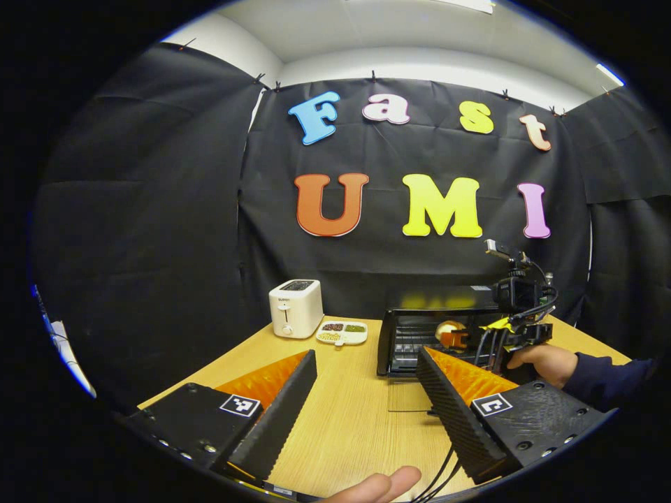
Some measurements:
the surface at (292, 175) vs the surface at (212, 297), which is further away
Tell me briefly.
Farther: the surface at (292, 175)
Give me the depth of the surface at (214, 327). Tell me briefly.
It's about 0.756 meters away.
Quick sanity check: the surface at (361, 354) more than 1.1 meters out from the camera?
No.
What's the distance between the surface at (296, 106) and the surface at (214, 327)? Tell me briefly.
Roughly 1.183 meters in a straight line.
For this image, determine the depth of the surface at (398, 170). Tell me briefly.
The depth is 0.807 meters.
